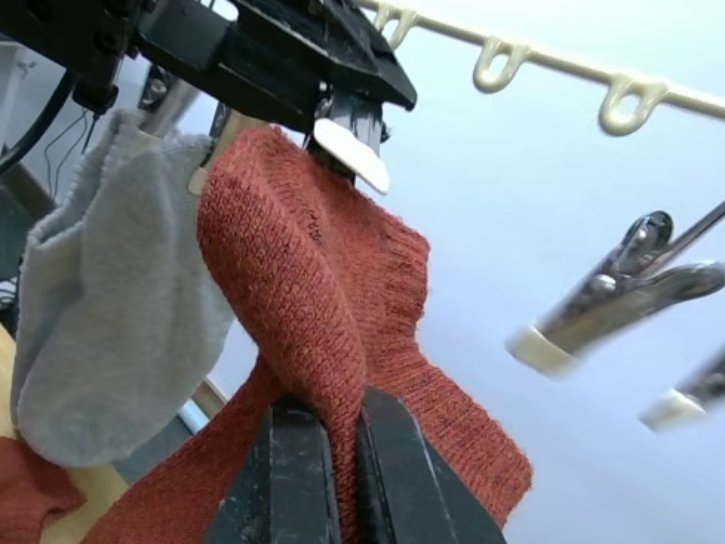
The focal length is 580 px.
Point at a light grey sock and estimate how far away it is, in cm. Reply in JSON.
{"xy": [132, 346], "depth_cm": 23.1}
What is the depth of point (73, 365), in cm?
23.7
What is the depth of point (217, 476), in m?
0.105
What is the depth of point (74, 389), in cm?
24.4
